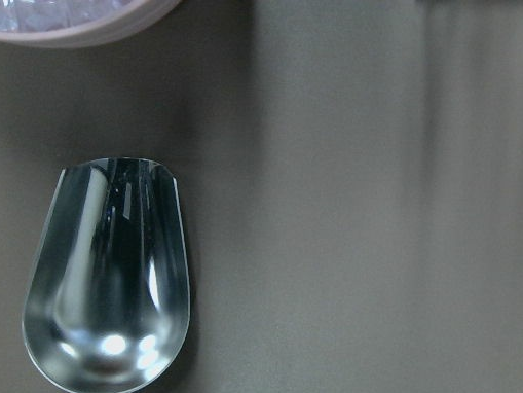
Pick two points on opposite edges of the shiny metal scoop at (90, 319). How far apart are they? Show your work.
True span ≈ 9.3 cm
Edge pixels: (24, 304), (182, 341)
Span in pixels = √((182 - 24)² + (341 - 304)²) = 162 px
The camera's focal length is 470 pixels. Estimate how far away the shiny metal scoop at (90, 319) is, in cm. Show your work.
Depth = focal length · true span / span in pixels = 470 · 9.3 / 162 = 27.0 cm
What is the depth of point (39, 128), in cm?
30.8
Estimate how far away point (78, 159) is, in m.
0.311
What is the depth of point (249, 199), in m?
0.322
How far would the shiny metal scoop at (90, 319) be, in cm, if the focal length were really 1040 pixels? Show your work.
Depth = focal length · true span / span in pixels = 1040 · 9.3 / 162 = 59.7 cm
